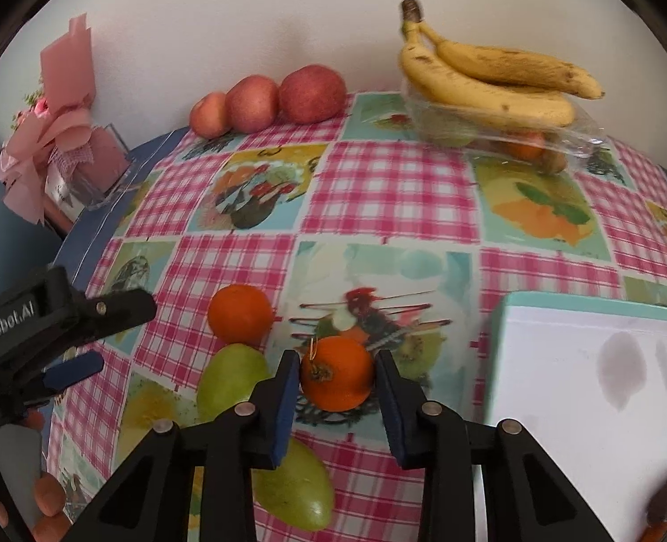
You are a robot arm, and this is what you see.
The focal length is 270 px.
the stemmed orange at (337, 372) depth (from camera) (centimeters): 10.6
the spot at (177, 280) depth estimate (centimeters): 20.4
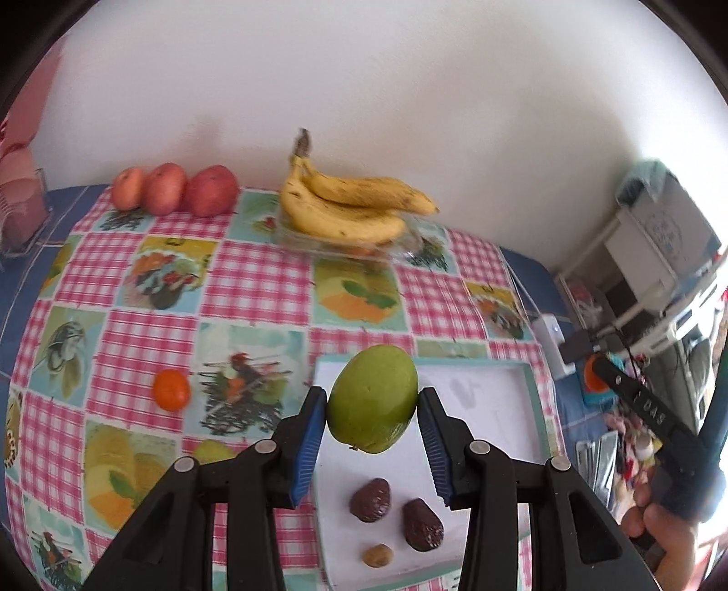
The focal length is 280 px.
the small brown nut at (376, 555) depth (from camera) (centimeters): 17.9
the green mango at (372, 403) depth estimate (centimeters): 10.6
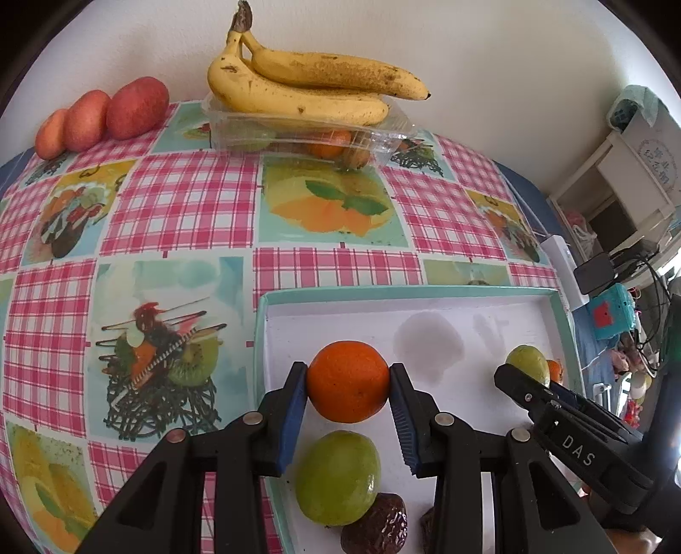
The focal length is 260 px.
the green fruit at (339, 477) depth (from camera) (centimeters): 9.4
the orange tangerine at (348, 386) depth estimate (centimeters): 10.8
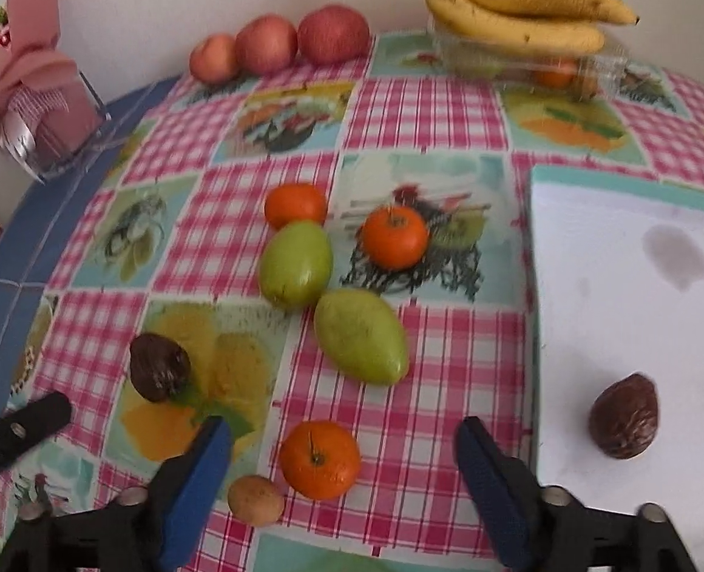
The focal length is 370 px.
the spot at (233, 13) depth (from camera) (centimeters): 38.9
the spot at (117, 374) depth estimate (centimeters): 21.5
